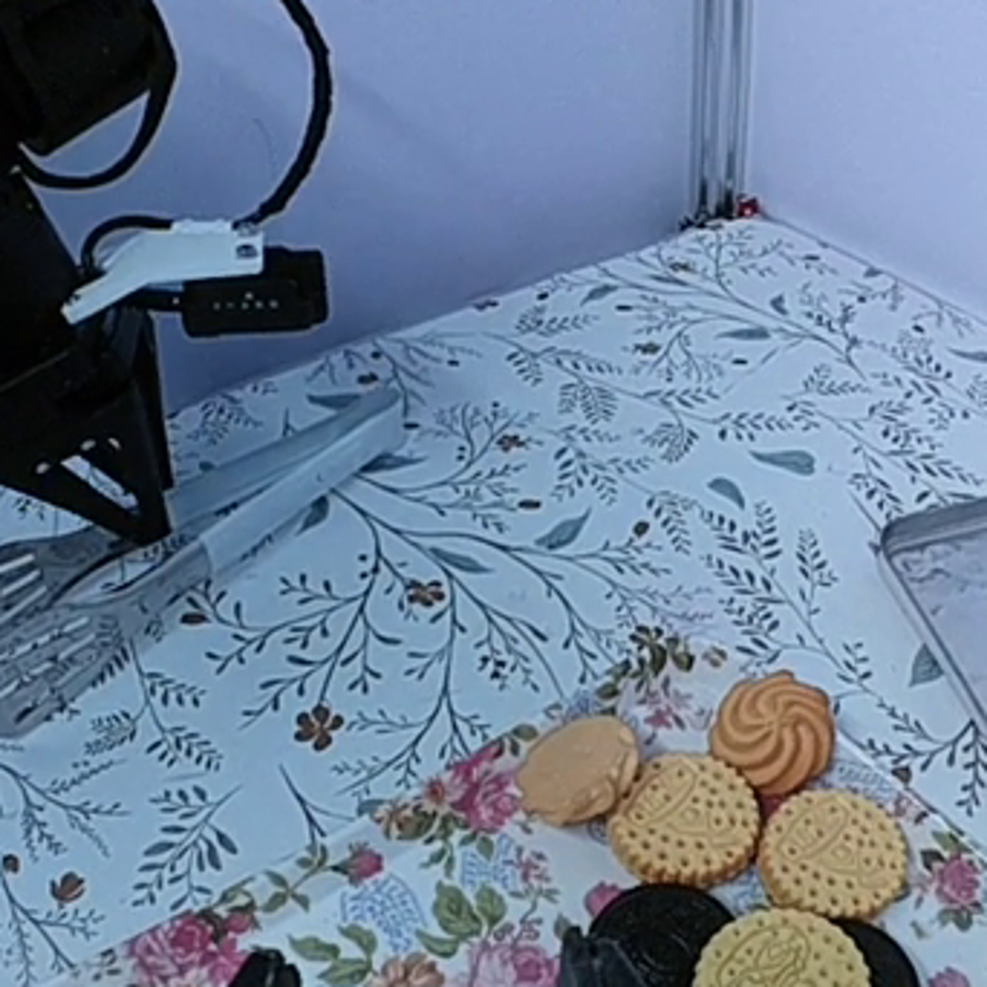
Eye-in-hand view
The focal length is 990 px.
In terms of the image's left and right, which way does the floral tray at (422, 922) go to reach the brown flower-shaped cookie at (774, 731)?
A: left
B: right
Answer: B
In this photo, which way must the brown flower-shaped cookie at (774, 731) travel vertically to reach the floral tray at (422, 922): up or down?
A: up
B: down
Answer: B
